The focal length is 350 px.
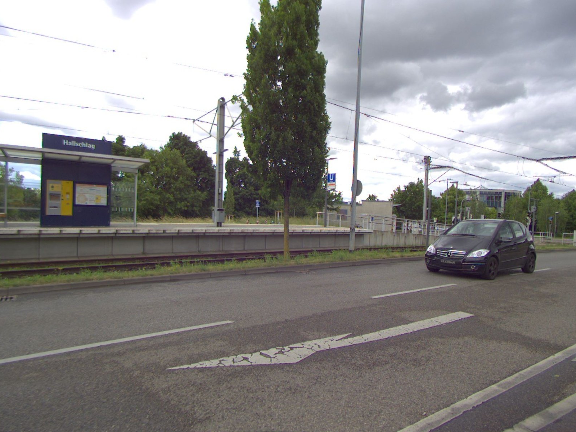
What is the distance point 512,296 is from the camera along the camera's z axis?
7.33 metres

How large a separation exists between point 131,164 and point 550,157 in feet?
110

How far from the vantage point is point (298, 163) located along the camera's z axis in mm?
10984

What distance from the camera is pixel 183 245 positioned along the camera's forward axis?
50.4 feet

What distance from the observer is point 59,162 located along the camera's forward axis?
13.8 meters

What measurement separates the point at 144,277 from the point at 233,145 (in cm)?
547

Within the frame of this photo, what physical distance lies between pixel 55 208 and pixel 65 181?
112 cm

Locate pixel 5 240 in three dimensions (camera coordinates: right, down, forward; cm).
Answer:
(-961, 79, 1159)

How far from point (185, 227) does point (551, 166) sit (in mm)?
31993

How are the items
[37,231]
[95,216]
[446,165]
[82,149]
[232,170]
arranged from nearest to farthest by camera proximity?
1. [37,231]
2. [82,149]
3. [95,216]
4. [446,165]
5. [232,170]

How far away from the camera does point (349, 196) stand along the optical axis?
1349cm

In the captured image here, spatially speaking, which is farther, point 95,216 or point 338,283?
point 95,216

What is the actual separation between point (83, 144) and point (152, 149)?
23.7m

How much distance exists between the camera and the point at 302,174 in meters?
12.7

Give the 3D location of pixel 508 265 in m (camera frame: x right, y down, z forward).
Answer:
(6.37, 1.37, 10.60)

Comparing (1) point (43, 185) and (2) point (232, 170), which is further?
(2) point (232, 170)

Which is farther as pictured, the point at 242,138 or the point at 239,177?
the point at 239,177

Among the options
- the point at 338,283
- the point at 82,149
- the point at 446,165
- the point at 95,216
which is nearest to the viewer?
the point at 338,283

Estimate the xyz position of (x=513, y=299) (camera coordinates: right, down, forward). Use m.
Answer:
(4.25, 1.53, 6.92)

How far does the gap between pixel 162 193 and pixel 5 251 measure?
84.9 ft

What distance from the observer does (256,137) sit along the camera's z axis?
1066 centimetres

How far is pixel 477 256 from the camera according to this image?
392 inches

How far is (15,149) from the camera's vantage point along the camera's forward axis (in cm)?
1332
